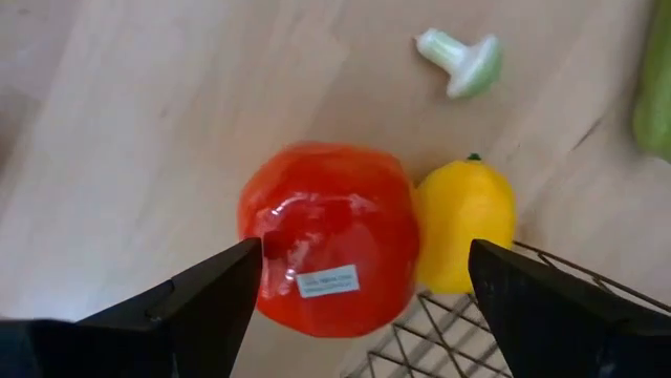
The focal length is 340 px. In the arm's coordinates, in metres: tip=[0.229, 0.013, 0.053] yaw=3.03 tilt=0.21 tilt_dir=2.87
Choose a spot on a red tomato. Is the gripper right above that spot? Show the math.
Red tomato: pixel (325, 205)
Where the gripper would land: (357, 229)
Offset right in the picture ≈ -0.011 m
Offset up in the picture ≈ 0.009 m
Picture right, in the arm's axes = (cos(yaw), sin(yaw)) = (cos(3.03), sin(3.03)) = (-0.994, 0.111)
Picture up, in the arm's axes = (-sin(yaw), cos(yaw)) = (-0.111, -0.994)
Move = offset right × picture right + offset up × picture up = -0.011 × (-0.994, 0.111) + 0.009 × (-0.111, -0.994) = (0.010, -0.010) m
New position = tip + move = (0.229, 0.013) + (0.010, -0.010) = (0.239, 0.003) m
Distance to move = √(0.010² + (-0.010)²) = 0.014 m
Lined up (within 0.02 m)? 0.014 < 0.02, so yes
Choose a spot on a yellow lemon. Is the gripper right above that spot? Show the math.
Yellow lemon: pixel (464, 192)
Where the gripper would land: (357, 229)
Offset right in the picture ≈ 0.056 m
Offset up in the picture ≈ 0.000 m
Picture right, in the arm's axes = (cos(yaw), sin(yaw)) = (cos(3.03), sin(3.03)) = (-0.994, 0.111)
Picture up, in the arm's axes = (-sin(yaw), cos(yaw)) = (-0.111, -0.994)
Move = offset right × picture right + offset up × picture up = 0.056 × (-0.994, 0.111) + 0.000 × (-0.111, -0.994) = (-0.056, 0.006) m
New position = tip + move = (0.229, 0.013) + (-0.056, 0.006) = (0.173, 0.019) m
Distance to move = √((-0.056)² + 0.006²) = 0.056 m
Lined up (within 0.02 m)? 0.056 ≥ 0.02, so no
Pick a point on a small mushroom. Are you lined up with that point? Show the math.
Small mushroom: pixel (472, 62)
Where the gripper would land: (357, 229)
Offset right in the picture ≈ 0.059 m
Offset up in the picture ≈ 0.056 m
Picture right, in the arm's axes = (cos(yaw), sin(yaw)) = (cos(3.03), sin(3.03)) = (-0.994, 0.111)
Picture up, in the arm's axes = (-sin(yaw), cos(yaw)) = (-0.111, -0.994)
Move = offset right × picture right + offset up × picture up = 0.059 × (-0.994, 0.111) + 0.056 × (-0.111, -0.994) = (-0.065, -0.049) m
New position = tip + move = (0.229, 0.013) + (-0.065, -0.049) = (0.164, -0.036) m
Distance to move = √((-0.065)² + (-0.049)²) = 0.081 m
Lined up (within 0.02 m)? 0.081 ≥ 0.02, so no
